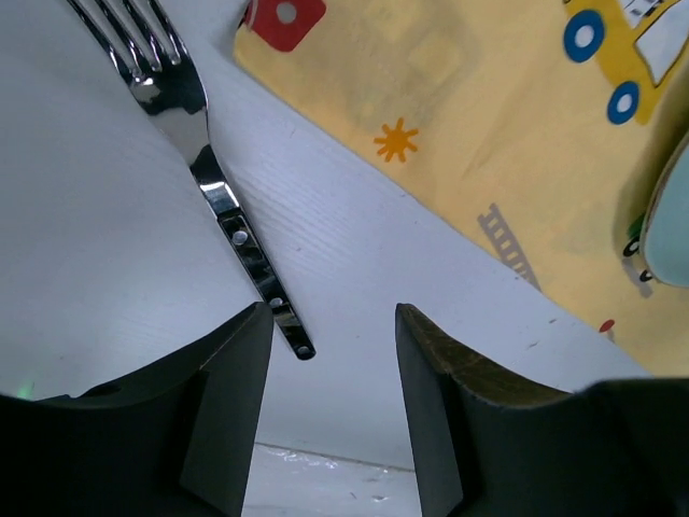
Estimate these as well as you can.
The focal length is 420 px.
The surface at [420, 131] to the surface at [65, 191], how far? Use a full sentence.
Between the surface at [420, 131] and the surface at [65, 191], the distance is 14.6 centimeters.
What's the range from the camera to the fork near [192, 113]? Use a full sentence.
Looking through the camera, the fork near [192, 113] is about 15.5 centimeters away.
